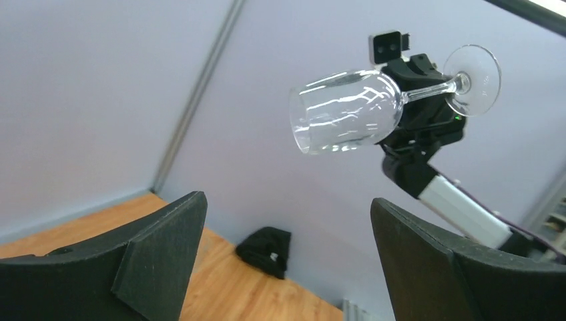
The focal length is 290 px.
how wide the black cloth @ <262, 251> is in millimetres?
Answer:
153 mm
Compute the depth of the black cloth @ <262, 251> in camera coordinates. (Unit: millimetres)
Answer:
839 mm
